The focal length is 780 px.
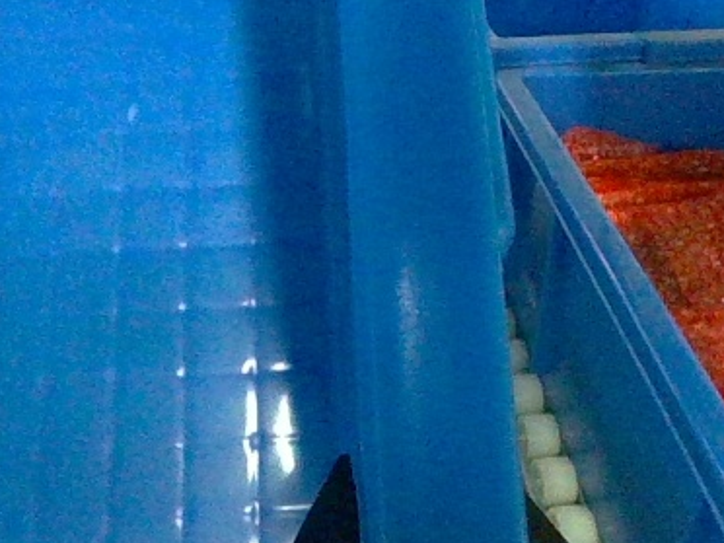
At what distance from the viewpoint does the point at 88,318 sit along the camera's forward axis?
0.238 m

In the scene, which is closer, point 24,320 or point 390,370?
point 390,370

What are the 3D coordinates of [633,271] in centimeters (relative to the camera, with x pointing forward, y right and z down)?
(33.7, 11.6, 0.0)

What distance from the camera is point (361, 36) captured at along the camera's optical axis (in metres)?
0.085

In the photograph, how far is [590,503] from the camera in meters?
0.401

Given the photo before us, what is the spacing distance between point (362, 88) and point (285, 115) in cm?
18.2

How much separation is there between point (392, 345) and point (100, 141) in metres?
0.204

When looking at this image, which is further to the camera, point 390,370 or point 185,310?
point 185,310

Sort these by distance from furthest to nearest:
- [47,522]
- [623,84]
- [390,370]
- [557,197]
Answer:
[623,84]
[557,197]
[47,522]
[390,370]

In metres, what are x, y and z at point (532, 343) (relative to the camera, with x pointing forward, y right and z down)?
(0.475, 0.103, 0.044)

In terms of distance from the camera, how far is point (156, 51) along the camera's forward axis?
263 millimetres

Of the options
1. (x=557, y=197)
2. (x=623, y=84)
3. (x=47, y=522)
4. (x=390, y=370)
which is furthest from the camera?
(x=623, y=84)

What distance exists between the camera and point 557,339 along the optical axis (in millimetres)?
430

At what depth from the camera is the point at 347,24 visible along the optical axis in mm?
86

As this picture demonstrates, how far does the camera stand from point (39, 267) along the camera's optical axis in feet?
0.792

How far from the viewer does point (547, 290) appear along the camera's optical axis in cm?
42.8

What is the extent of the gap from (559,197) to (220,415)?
0.760ft

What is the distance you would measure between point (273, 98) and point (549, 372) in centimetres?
26.1

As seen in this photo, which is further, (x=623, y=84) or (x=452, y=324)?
(x=623, y=84)

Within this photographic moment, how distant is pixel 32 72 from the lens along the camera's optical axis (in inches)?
10.22

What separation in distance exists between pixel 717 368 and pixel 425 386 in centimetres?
37.8

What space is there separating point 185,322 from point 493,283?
0.176 metres

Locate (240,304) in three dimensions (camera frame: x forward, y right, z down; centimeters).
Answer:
(24.3, -3.8, 1.0)
